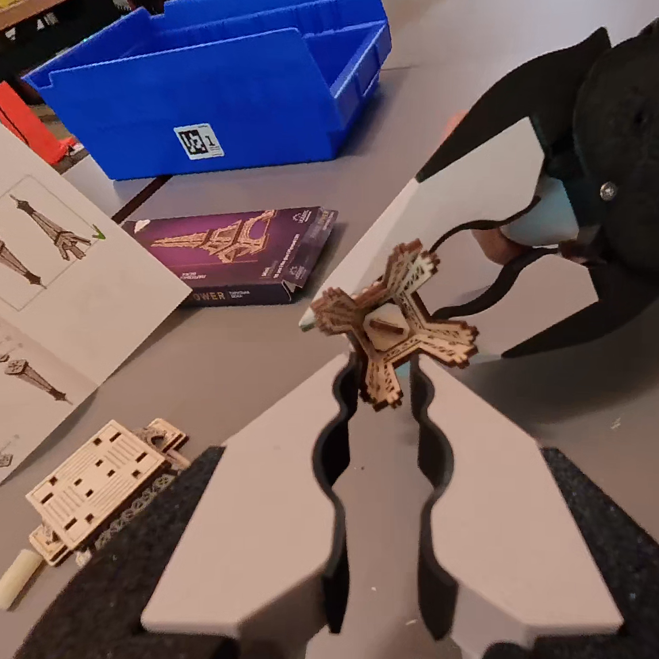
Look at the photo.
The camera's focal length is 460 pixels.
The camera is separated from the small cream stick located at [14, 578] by 0.214 m.
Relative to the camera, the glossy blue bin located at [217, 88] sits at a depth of 0.450 m.
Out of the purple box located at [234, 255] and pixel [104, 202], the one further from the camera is pixel [104, 202].
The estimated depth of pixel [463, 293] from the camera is 0.283 m.
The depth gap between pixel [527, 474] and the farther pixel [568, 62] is 0.073 m.
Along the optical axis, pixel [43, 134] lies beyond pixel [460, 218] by 3.048 m.
